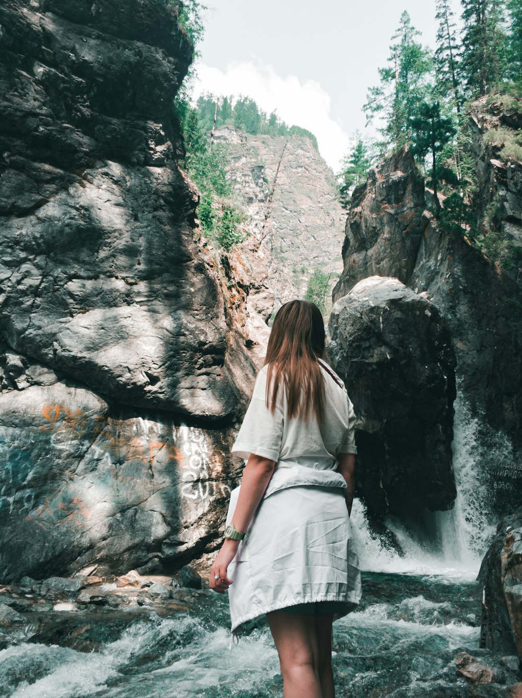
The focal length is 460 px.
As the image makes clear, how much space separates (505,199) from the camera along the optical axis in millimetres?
15156

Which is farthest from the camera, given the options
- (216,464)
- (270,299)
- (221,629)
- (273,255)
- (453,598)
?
(273,255)

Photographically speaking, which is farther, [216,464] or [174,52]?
[174,52]

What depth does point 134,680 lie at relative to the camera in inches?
162

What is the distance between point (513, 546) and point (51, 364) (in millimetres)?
7880

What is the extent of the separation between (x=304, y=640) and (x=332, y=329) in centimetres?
1175

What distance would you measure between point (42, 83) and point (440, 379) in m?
11.4

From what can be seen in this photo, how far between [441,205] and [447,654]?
59.4 feet

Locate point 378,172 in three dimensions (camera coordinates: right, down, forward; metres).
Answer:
(5.59, -8.41, 22.02)

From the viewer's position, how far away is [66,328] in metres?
8.96

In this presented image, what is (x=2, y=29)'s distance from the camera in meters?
9.64

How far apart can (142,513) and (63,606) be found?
7.83 ft

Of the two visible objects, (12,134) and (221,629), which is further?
(12,134)

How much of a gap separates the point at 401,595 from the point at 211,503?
3.70m

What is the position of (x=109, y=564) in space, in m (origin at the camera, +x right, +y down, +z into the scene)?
(-2.51, 3.59, 7.69)

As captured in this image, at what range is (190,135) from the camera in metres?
17.6

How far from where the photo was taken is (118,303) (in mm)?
9695

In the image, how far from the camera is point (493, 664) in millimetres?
4008

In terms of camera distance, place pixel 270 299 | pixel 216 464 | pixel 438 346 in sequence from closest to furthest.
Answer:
pixel 216 464
pixel 438 346
pixel 270 299

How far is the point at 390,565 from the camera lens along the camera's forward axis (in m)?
11.0

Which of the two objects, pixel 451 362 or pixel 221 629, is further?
pixel 451 362

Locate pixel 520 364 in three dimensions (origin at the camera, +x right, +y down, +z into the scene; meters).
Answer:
(7.38, 0.43, 13.17)

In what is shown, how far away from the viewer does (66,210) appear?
9633mm
